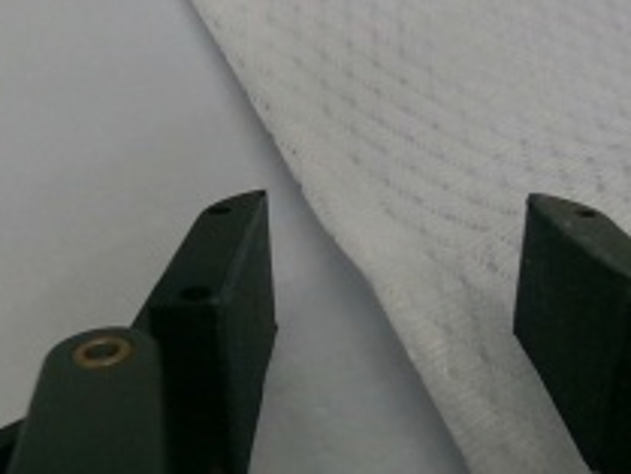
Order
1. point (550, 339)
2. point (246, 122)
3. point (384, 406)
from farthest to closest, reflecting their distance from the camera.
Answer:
point (246, 122) → point (384, 406) → point (550, 339)

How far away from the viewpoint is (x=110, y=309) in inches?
4.58

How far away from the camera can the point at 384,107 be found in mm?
139

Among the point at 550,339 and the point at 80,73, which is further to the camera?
the point at 80,73

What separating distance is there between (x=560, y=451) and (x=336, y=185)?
2.52 inches

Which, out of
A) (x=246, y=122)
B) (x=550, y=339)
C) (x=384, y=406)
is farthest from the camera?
(x=246, y=122)

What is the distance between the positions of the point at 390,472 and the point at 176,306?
0.164ft

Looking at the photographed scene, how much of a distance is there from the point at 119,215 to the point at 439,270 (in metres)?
0.061

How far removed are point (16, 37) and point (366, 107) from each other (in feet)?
0.259

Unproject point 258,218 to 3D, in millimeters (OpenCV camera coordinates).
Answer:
(-8, -3, 94)

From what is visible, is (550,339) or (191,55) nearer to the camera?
(550,339)

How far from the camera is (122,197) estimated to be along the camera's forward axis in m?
0.128

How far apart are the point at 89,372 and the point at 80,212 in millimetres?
64

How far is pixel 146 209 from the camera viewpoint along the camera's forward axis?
0.127 metres

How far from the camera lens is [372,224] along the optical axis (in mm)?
125

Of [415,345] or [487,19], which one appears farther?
[487,19]

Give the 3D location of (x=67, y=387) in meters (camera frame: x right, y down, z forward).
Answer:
(-0.025, 0.015, 0.067)

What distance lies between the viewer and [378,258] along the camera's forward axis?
0.121m

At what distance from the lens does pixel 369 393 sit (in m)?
0.109

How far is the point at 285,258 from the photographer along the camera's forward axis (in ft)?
0.401

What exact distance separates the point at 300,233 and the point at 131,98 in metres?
0.048

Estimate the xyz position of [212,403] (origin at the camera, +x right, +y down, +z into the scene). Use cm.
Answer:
(-1.2, 1.9, 7.5)

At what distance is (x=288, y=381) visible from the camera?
11.0cm
